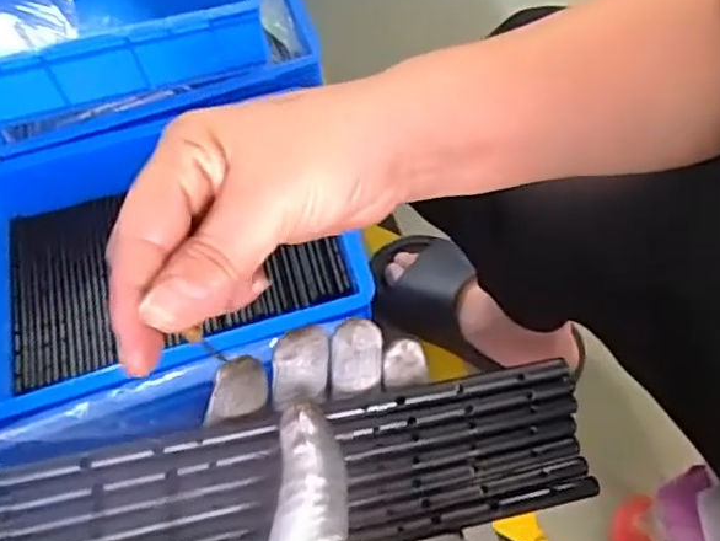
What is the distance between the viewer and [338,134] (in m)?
0.255

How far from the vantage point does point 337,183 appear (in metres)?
0.261

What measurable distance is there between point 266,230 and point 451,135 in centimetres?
8.7

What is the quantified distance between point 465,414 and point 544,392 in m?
0.035

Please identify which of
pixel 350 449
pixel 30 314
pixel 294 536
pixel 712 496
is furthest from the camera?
pixel 30 314

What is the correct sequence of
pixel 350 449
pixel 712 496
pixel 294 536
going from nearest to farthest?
pixel 294 536
pixel 350 449
pixel 712 496

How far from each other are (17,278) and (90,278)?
88mm

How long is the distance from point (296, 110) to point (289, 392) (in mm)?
106

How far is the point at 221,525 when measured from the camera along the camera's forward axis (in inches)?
10.82

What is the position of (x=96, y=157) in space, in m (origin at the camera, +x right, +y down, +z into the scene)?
(-0.318, -0.140, 0.928)

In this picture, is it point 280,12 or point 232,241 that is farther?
point 280,12

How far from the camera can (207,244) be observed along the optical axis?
0.255 metres

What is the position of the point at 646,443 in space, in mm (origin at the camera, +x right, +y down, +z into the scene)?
(278, 164, 727)

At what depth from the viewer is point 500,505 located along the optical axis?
29.1 centimetres

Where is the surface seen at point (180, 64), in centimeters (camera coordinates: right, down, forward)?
(-21.3, -24.7, 88.6)

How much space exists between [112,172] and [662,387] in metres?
0.706

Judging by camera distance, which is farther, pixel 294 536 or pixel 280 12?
pixel 280 12

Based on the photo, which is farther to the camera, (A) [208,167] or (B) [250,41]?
(B) [250,41]

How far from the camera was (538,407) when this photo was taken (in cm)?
30.6

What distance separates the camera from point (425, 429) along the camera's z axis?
297 millimetres

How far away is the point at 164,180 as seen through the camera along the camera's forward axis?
0.259m

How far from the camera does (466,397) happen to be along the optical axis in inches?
11.75

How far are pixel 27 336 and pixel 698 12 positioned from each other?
0.779m
